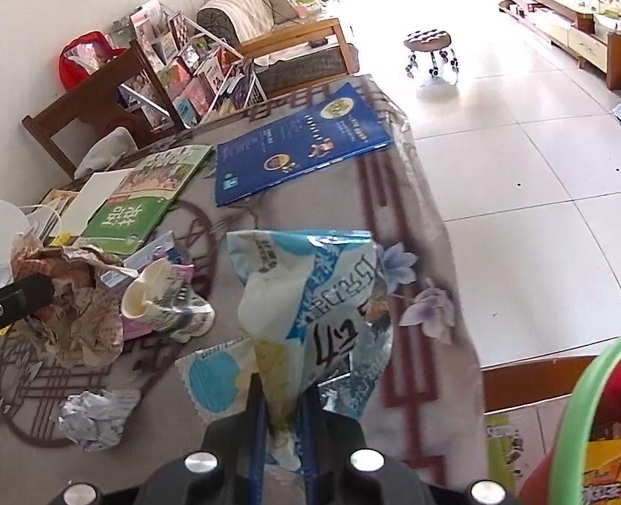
distance camera to the point at (437, 435) = 25.5 cm
additional distance the point at (557, 161) beyond the point at (74, 372) = 103.6 cm
sensor-to-point at (177, 36) distance = 157.5 cm
